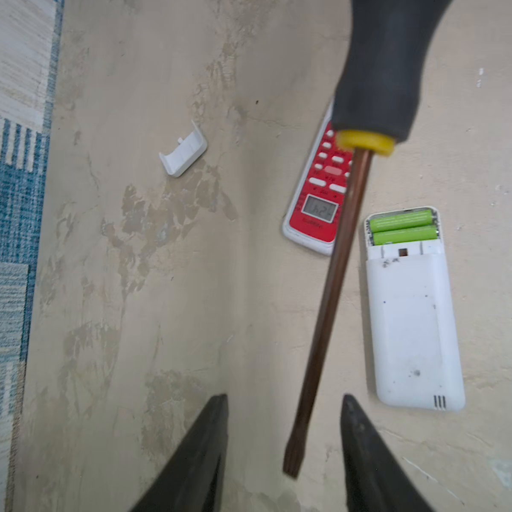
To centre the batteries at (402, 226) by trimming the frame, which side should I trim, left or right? left
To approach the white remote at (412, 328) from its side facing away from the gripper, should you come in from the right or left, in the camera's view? right
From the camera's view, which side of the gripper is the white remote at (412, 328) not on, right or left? left
